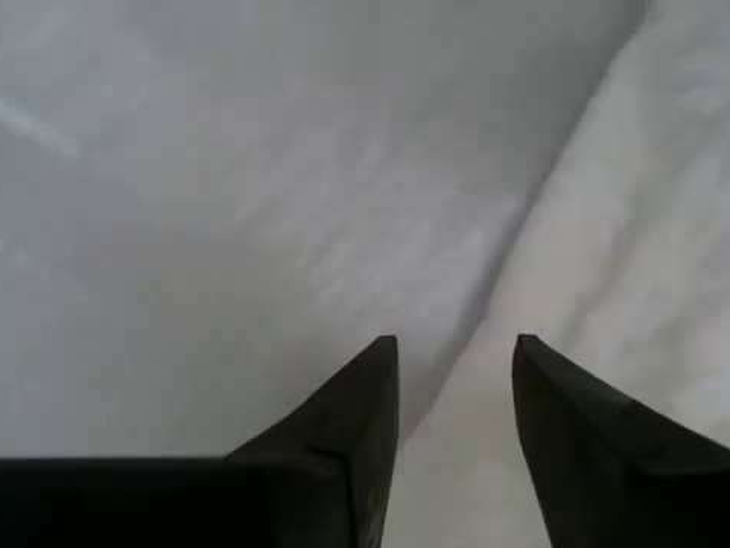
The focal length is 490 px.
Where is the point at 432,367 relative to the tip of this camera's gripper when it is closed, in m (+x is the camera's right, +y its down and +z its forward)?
(-0.001, 0.009, 0.039)

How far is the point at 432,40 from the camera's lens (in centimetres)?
17.3

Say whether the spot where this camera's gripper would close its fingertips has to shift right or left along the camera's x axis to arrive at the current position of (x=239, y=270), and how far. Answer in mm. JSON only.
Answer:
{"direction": "left", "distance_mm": 58}

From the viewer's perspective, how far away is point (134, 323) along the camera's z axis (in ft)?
0.477

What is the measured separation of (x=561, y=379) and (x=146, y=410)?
11.2cm

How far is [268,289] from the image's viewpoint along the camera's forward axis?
14.9cm

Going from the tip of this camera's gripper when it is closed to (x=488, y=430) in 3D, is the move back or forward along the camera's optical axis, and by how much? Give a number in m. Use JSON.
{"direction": "forward", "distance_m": 0.035}

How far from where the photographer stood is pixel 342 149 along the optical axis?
0.162m

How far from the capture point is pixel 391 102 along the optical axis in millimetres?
166

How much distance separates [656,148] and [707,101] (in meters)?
0.027

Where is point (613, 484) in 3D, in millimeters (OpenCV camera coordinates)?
(34, 29, 64)

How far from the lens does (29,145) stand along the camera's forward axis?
15.7 cm

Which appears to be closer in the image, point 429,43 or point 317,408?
point 317,408

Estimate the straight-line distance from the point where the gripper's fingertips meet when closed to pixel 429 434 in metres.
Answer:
0.044

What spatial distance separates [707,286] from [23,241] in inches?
8.46

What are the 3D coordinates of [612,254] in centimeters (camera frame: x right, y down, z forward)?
(8.3, -0.6, 15.6)

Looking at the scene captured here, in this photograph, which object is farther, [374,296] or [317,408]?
[374,296]

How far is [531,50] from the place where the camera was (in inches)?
6.83

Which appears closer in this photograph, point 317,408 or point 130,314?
point 317,408

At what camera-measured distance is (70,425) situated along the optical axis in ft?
0.454

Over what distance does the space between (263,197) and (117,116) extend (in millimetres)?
53

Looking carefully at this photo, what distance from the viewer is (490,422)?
143 millimetres

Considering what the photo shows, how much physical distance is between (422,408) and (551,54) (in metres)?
0.135

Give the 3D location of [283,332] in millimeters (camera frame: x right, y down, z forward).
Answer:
(-24, 17, 147)

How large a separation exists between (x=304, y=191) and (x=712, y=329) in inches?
5.59
